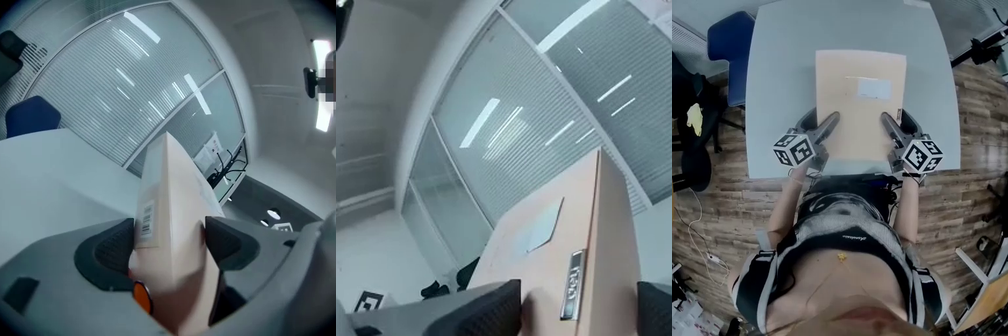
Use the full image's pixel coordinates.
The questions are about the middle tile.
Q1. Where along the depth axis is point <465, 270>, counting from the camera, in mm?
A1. I'd say 1527 millimeters.

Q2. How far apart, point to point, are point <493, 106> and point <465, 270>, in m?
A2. It comes to 1.389 meters.

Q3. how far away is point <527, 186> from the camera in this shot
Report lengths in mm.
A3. 1109 millimeters.

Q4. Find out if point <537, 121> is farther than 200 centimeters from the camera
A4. no

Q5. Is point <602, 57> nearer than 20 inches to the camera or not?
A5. no

